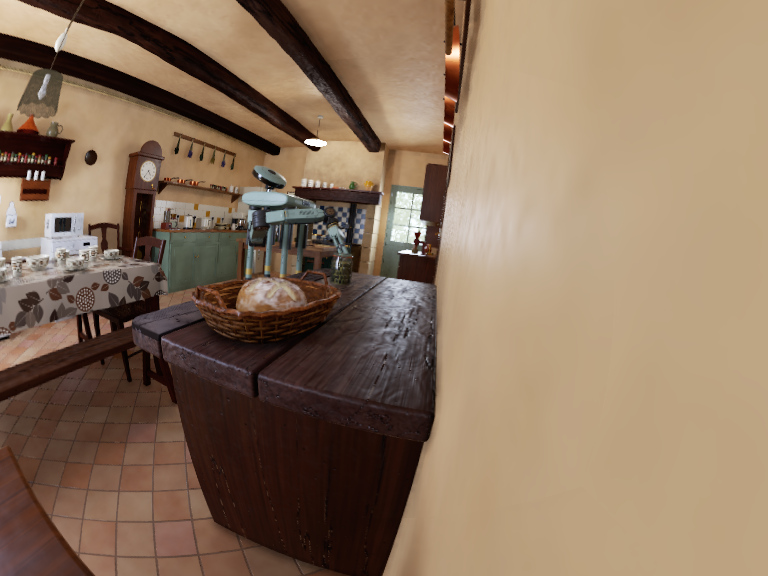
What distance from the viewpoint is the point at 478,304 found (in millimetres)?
239

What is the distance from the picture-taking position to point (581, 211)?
0.07 metres

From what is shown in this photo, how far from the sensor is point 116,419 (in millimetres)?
1008

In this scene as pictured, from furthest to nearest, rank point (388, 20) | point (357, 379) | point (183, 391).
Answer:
point (388, 20)
point (183, 391)
point (357, 379)

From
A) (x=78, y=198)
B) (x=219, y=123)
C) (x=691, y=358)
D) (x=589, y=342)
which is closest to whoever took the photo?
(x=691, y=358)

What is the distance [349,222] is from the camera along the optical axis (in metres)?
5.69

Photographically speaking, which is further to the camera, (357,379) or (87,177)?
(87,177)

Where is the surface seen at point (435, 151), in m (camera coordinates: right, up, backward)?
(0.997, 2.642, -5.199)

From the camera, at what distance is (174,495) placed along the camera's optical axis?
0.76 metres

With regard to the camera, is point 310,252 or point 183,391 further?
point 310,252

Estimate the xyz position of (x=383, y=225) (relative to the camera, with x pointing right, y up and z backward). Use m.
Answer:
(-0.010, 1.247, -5.763)

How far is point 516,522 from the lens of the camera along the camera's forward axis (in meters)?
0.07

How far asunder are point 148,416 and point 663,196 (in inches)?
74.94

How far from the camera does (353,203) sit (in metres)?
5.46

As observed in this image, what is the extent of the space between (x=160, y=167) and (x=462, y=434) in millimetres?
4683

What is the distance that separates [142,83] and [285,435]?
4.34 meters

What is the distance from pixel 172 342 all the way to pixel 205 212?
516.3cm

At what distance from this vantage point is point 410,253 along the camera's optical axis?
3.85 m

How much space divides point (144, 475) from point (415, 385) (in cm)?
130.4

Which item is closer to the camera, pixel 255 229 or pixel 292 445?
pixel 292 445

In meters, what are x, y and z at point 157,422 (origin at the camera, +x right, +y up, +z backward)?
(-1.226, -0.728, -1.135)

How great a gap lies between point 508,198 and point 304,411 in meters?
0.43

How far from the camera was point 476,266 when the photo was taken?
28.1 cm
